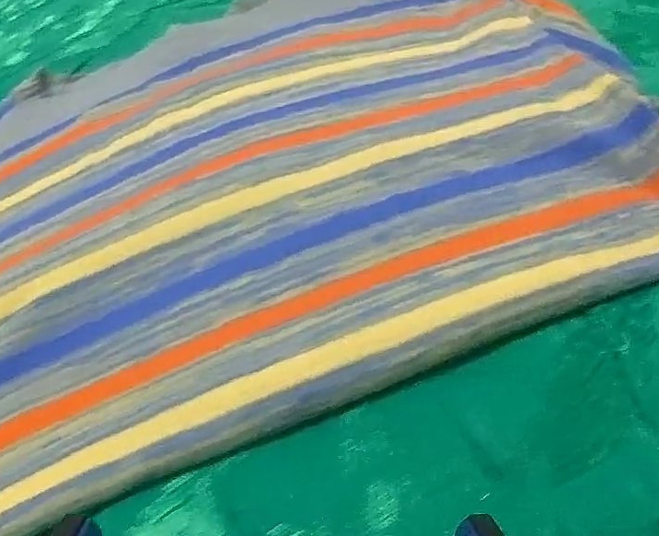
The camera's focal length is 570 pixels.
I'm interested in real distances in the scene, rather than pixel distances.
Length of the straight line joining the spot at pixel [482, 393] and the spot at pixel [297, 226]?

8.2cm

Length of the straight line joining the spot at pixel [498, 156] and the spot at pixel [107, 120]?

17.8cm

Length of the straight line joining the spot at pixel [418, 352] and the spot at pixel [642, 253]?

8.4cm

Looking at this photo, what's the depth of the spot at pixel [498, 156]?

20.2cm

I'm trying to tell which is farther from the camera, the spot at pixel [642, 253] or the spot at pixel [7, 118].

The spot at pixel [7, 118]

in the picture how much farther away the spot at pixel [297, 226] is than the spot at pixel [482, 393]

4.6cm

